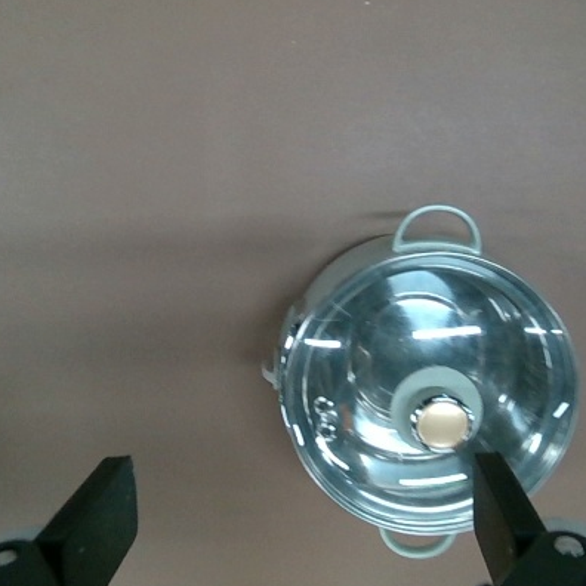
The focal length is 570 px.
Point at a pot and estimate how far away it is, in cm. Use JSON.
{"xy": [373, 419], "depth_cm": 55.9}
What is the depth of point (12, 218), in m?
0.58
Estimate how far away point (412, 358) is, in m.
0.56
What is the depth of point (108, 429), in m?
0.60
